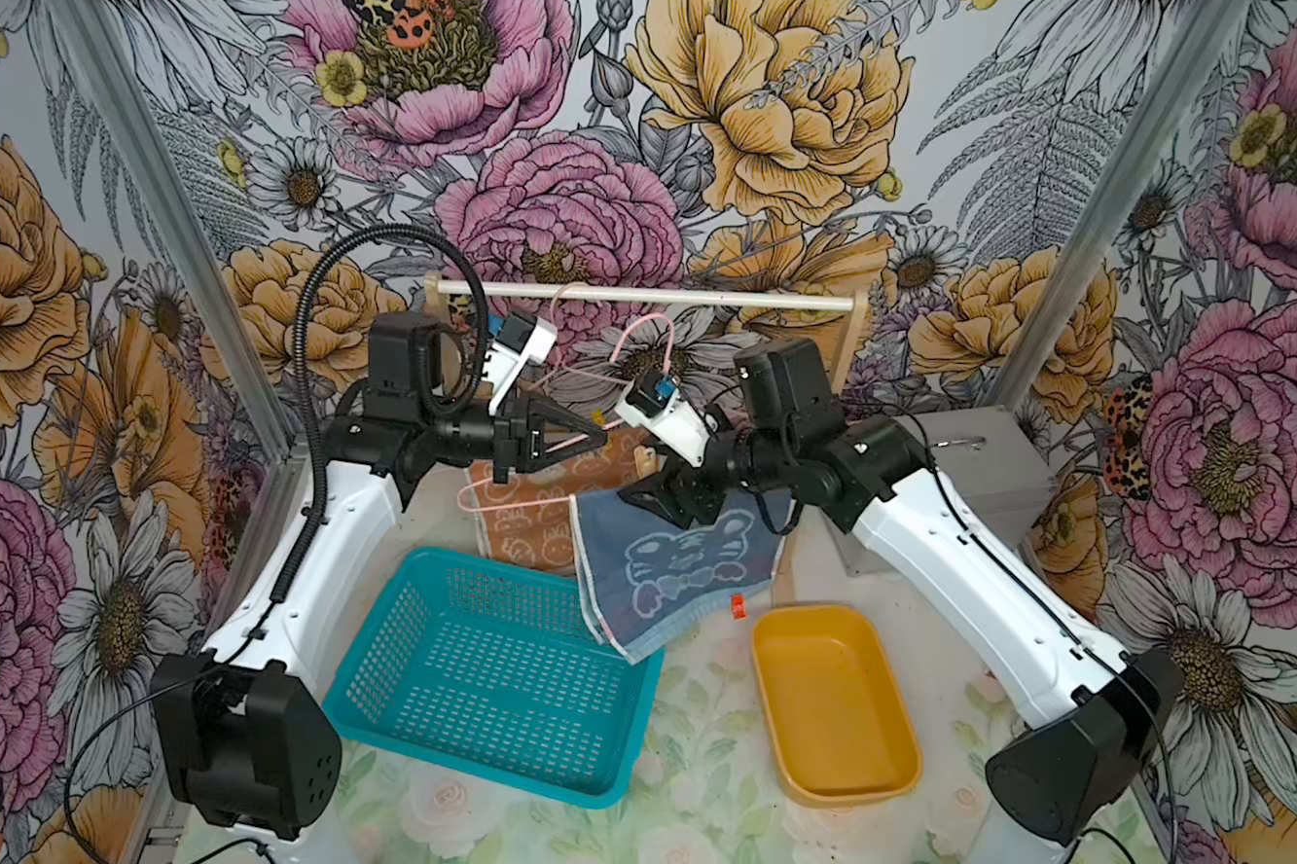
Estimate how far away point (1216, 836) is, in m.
0.81
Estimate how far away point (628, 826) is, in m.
0.84
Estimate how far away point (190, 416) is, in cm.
101.7
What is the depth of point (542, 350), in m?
0.64
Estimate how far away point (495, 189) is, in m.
0.95
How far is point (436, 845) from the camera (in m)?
0.83
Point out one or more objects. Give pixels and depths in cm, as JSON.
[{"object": "yellow plastic tray", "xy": [838, 713], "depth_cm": 92.3}]
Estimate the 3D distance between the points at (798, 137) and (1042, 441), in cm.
59.5
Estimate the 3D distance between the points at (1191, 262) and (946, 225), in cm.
27.6
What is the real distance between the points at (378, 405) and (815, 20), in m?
0.64
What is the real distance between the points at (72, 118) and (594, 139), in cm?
56.8
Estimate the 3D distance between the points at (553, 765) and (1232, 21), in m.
1.10
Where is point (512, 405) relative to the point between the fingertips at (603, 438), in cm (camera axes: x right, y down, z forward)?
-8.1, -2.6, -3.5
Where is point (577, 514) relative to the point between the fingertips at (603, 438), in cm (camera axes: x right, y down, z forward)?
-2.7, 7.2, 7.6
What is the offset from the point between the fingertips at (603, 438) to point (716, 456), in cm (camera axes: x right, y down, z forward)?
10.0, 2.0, -3.8
